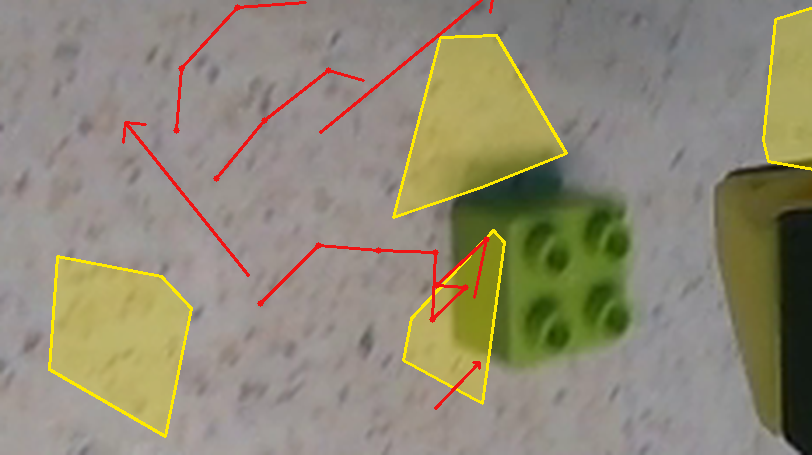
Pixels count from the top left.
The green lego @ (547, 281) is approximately 3.7 centimeters in width.
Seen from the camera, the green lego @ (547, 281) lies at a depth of 27.6 centimeters.
